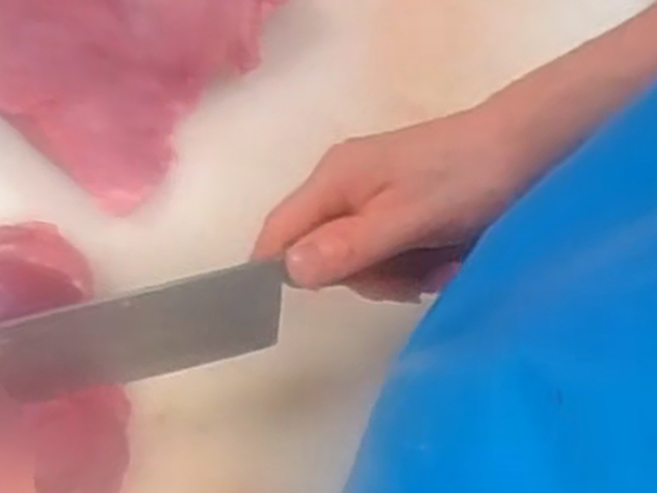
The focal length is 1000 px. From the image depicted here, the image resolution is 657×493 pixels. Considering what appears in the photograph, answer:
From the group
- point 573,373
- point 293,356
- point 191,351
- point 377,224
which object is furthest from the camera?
point 293,356

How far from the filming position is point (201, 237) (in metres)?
0.586

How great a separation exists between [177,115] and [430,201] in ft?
0.706

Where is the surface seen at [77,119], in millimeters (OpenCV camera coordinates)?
(-145, -73, 565)

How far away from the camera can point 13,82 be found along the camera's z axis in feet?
1.796

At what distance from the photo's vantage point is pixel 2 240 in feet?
1.747

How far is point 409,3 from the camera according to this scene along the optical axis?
656 millimetres

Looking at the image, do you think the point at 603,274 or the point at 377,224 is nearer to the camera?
the point at 603,274

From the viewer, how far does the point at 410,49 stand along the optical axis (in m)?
0.643

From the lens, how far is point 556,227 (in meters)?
0.347

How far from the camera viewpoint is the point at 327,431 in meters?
0.557

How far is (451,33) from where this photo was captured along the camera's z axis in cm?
65.5

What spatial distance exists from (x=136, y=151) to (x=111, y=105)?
0.031 m

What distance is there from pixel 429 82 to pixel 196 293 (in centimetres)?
25.4

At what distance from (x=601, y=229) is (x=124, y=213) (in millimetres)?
322

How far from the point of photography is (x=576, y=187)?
35.2 centimetres

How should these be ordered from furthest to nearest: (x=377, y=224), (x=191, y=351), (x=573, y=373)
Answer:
(x=191, y=351) → (x=377, y=224) → (x=573, y=373)

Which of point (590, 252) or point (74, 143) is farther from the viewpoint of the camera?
point (74, 143)

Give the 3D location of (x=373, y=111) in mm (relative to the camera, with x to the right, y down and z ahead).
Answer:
(27, -84, 631)

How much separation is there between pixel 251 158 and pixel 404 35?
0.427ft

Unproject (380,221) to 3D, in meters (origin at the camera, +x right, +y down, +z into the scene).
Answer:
(0.022, -0.011, 0.442)

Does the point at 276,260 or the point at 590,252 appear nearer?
the point at 590,252

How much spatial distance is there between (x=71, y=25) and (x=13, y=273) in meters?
0.154
